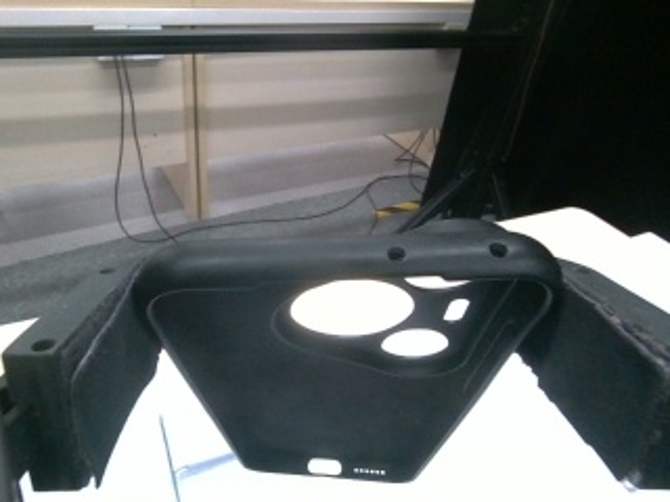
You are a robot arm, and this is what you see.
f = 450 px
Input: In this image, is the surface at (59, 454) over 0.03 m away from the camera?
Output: Yep
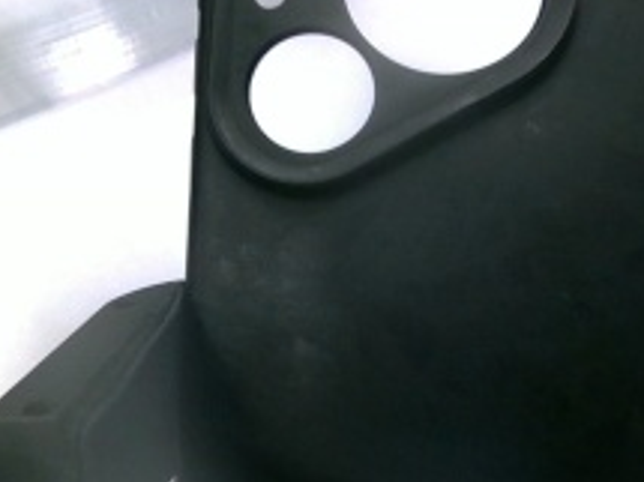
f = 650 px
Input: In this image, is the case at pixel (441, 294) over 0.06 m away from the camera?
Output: Yep
